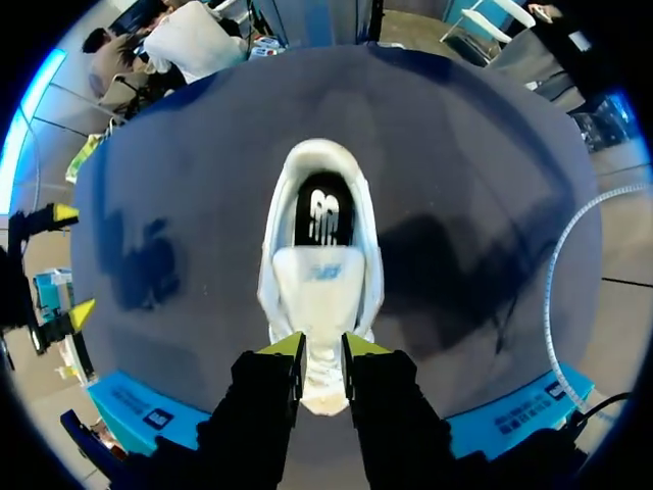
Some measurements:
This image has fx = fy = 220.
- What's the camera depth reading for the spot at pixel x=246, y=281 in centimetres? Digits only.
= 26.4
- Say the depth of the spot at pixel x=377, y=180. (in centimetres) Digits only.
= 24.8
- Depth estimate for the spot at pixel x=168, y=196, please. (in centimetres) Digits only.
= 27.6
